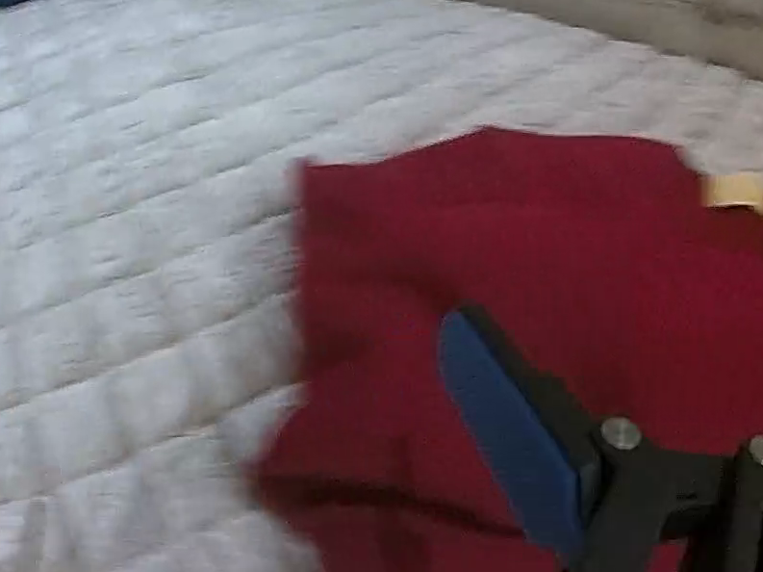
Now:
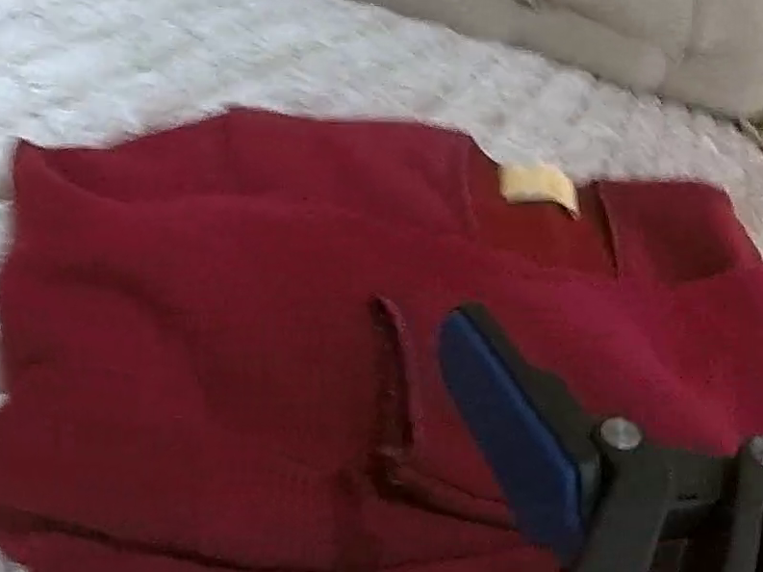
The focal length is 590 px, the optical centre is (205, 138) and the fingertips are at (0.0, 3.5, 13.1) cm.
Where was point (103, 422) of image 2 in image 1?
[399, 399]
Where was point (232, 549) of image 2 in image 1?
[503, 512]
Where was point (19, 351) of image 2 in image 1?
[317, 345]
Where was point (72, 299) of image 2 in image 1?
[368, 293]
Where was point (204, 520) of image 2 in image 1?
[481, 491]
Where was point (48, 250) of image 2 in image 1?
[339, 256]
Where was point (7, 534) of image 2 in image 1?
[298, 509]
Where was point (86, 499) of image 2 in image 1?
[384, 465]
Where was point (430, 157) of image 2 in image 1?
[647, 168]
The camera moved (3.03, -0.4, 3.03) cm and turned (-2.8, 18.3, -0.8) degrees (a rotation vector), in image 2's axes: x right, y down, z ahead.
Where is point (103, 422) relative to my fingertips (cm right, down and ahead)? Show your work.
In image 1: (399, 399)
Lens distortion: too large to triangulate
Depth ~ 14.0 cm
Right of the camera ~ -2.7 cm
Down from the camera ~ 7.4 cm
From the fingertips = (right, down, depth) - fingertips = (-2.7, 7.4, 14.0) - (0.0, 3.5, 13.1) = (-2.7, 3.9, 0.9) cm
Would the fingertips close on that exact spot? no
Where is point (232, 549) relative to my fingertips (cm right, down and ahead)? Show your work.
In image 1: (503, 512)
Lens distortion: too large to triangulate
Depth ~ 12.5 cm
Right of the camera ~ 0.7 cm
Down from the camera ~ 10.5 cm
From the fingertips = (right, down, depth) - fingertips = (0.7, 10.5, 12.5) - (0.0, 3.5, 13.1) = (0.7, 7.0, -0.6) cm
Would the fingertips close on that exact spot? no
